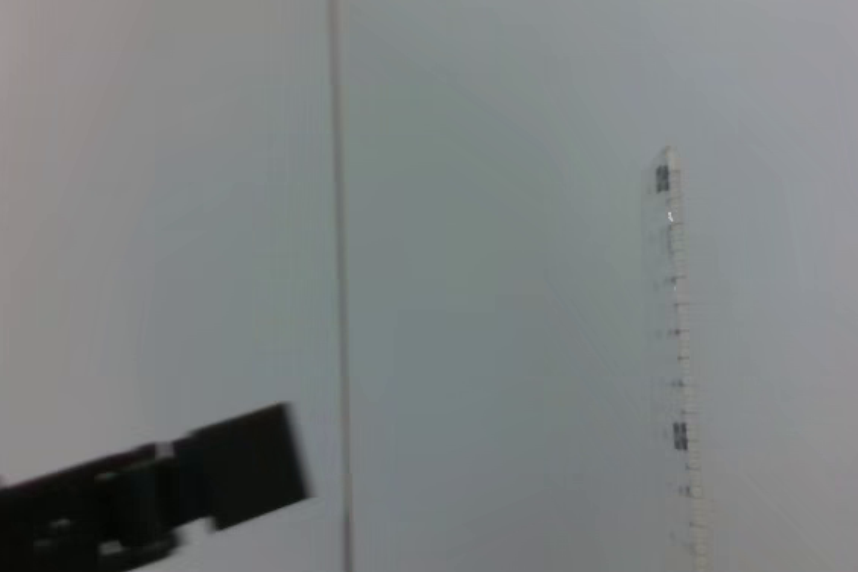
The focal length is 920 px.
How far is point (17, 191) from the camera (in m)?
0.734
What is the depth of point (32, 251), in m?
0.715
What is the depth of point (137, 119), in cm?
66.1
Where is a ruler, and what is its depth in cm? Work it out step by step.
Pixel: (664, 228)
Opposite edges: (652, 385), (694, 382)
Size in the image = √((694 - 652)² + (385 - 382)²) = 42 px
Actual size ≈ 1.9 cm
Depth = focal length × actual size / size in the image = 920 × 1.9 / 42 = 41.6 cm
